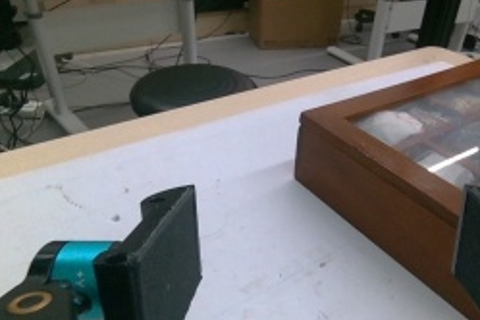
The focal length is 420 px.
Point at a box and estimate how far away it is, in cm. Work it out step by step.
Position in the image: (295, 4)
Opposite edges: (249, 13), (340, 13)
Size in pixels = 340 - 249 = 91 px
True size ≈ 54.9 cm
Depth = focal length * true size / size in pixels = 420 * 54.9 / 91 = 253.4 cm
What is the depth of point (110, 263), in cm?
7.2
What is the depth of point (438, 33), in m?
1.370
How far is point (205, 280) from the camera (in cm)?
26.2
